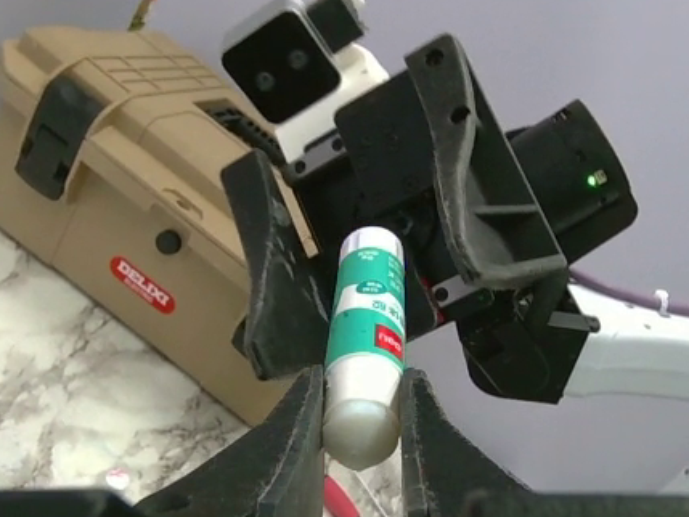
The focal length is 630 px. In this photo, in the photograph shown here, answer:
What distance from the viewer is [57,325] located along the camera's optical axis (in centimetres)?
63.8

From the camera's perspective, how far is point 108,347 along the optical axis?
25.69 inches

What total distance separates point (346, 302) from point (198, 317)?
0.498m

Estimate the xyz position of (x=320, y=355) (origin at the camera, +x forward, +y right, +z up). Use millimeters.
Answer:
(220, -8, -34)

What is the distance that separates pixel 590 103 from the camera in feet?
2.325

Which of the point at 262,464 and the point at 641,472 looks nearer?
the point at 262,464

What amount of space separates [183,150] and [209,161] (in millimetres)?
25

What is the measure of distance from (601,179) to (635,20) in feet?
1.529

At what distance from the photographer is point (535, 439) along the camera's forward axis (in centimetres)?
84.7

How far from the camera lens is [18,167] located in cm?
62.0

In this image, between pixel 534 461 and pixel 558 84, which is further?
pixel 534 461

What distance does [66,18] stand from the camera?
2.445 feet

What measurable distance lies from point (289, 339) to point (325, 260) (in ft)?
0.228

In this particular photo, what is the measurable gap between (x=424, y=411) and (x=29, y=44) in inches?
24.26

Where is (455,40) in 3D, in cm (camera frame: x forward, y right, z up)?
(24.2, 4.2, 8.2)

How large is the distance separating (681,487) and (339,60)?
1.365 ft

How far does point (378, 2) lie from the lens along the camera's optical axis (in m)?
0.753

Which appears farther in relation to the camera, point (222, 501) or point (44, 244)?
point (44, 244)

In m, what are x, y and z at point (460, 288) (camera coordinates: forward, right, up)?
(0.254, 0.047, -0.012)

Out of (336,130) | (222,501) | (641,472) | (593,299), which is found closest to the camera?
(222,501)

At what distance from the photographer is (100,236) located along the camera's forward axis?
644mm

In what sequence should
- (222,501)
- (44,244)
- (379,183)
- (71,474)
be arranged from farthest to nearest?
(44,244) > (71,474) > (379,183) > (222,501)

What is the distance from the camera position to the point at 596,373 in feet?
1.184
